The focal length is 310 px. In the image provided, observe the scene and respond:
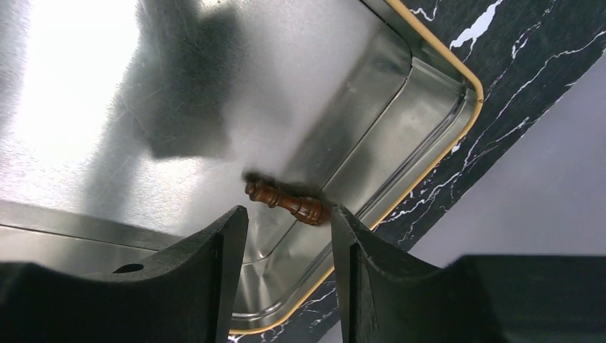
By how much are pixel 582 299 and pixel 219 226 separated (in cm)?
10.0

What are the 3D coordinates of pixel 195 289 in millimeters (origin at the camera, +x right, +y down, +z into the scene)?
(-27, 28, 76)

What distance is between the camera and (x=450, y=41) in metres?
0.170

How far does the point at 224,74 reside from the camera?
14.2cm

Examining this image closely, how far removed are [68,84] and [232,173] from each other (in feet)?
0.278

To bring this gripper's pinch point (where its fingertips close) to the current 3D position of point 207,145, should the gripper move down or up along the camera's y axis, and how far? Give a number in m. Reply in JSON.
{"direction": "up", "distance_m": 0.033}

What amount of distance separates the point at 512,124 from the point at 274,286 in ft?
0.685

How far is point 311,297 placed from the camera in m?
0.300

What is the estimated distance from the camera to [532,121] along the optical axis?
0.233 m

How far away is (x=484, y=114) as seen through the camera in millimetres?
213

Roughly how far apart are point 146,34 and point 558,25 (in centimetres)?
22.8

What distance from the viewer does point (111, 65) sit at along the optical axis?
0.126 metres

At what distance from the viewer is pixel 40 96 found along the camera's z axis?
4.92 inches

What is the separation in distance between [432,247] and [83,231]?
11.29 inches

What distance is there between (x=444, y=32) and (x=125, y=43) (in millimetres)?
155

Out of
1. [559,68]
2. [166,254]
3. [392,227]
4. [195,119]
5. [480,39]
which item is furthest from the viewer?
[392,227]

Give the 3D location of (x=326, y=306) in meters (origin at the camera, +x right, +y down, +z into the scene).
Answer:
(0.024, 0.136, 0.320)

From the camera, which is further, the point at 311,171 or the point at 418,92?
the point at 311,171

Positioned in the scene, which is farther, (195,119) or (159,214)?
(159,214)

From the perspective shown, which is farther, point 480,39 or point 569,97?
point 569,97

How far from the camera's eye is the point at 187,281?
0.071 meters

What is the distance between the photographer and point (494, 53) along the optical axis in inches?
7.22

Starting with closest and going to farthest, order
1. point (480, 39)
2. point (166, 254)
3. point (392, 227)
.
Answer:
point (166, 254) < point (480, 39) < point (392, 227)

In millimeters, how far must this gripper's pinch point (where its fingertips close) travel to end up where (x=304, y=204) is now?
45

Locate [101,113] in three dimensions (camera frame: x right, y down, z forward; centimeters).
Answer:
(-9.0, -2.7, 13.6)

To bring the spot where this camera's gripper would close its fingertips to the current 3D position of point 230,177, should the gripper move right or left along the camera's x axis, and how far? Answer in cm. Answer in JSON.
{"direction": "left", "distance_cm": 3.4}

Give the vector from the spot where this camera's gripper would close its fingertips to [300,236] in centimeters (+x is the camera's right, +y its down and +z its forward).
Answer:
(0.6, 2.4, 6.0)
